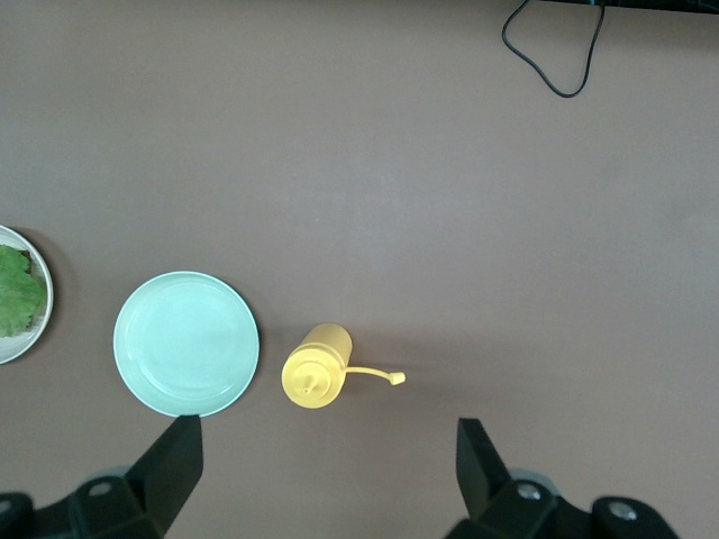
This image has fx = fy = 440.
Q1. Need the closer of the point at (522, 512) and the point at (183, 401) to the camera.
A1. point at (522, 512)

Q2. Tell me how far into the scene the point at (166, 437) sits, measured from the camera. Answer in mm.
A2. 132

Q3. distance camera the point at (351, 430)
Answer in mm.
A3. 600

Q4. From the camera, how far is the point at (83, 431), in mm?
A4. 612

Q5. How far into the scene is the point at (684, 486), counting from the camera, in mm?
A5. 588

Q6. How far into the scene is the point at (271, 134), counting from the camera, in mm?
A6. 590

